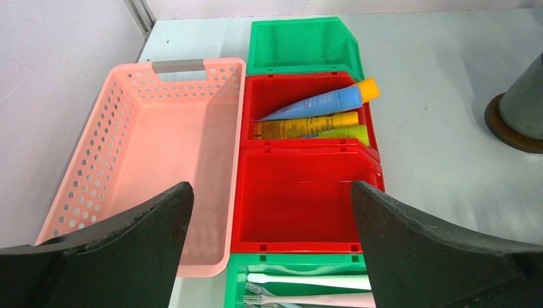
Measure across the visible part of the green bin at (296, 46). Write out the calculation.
True span ~ 18.3 cm
Opposite edges: (250, 43), (358, 50)
Span in pixels = sqrt((358 - 250)**2 + (50 - 43)**2) = 108 px
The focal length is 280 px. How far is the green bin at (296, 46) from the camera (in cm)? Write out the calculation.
Depth = focal length * true span / span in pixels = 280 * 18.3 / 108 = 47.4 cm
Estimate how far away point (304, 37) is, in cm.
46.3
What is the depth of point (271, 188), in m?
0.380
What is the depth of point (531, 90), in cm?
32.6
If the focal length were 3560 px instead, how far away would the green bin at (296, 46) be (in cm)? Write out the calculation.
Depth = focal length * true span / span in pixels = 3560 * 18.3 / 108 = 603.2 cm
